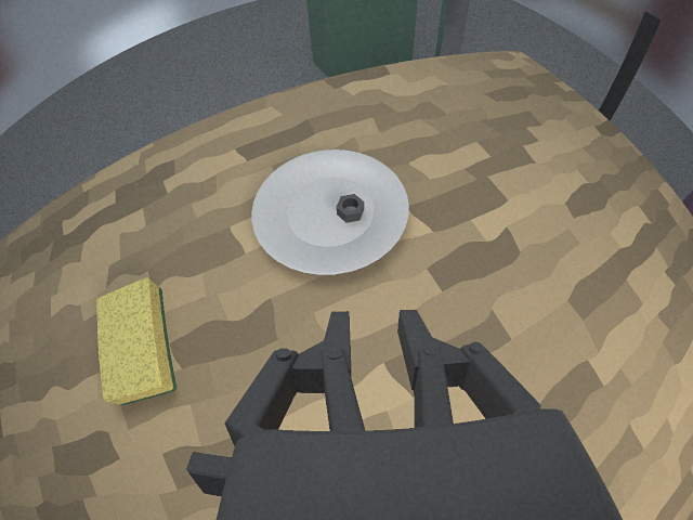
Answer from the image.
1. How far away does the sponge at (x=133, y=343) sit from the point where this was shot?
The sponge at (x=133, y=343) lies at roughly 0.245 m from the camera.
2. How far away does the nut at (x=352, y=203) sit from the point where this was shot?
The nut at (x=352, y=203) lies at roughly 0.336 m from the camera.
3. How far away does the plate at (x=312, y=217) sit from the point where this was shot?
The plate at (x=312, y=217) lies at roughly 0.336 m from the camera.
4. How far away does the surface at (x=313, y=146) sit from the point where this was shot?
The surface at (x=313, y=146) lies at roughly 0.395 m from the camera.
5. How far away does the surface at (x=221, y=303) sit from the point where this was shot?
The surface at (x=221, y=303) lies at roughly 0.295 m from the camera.
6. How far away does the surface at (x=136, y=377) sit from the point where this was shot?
The surface at (x=136, y=377) lies at roughly 0.230 m from the camera.
